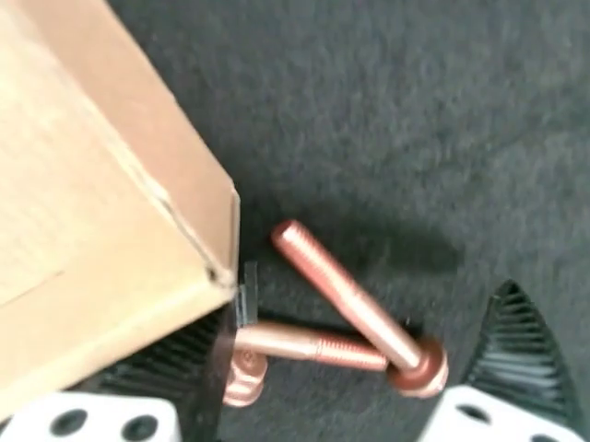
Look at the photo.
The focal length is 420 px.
<question>Where along the depth axis is the spot at (358, 85), counting from the camera?</question>
<answer>Its depth is about 11 centimeters.</answer>
<question>Tell me the distance from the viewpoint to the spot at (404, 411).</question>
<answer>It's about 16 centimeters away.</answer>
<question>What depth would a depth sensor at the camera report for the spot at (185, 65)?</question>
<answer>Close to 11 centimeters.</answer>
<question>When you look at this photo, can you tell me which of the two, the spot at (418, 90) or the spot at (422, 278), is positioned farther away from the camera that took it?</question>
<answer>The spot at (422, 278) is the farther one.</answer>
<question>If you stretched a string from the spot at (358, 85) straight to the spot at (185, 65), how long would it be?</question>
<answer>Close to 5 centimeters.</answer>
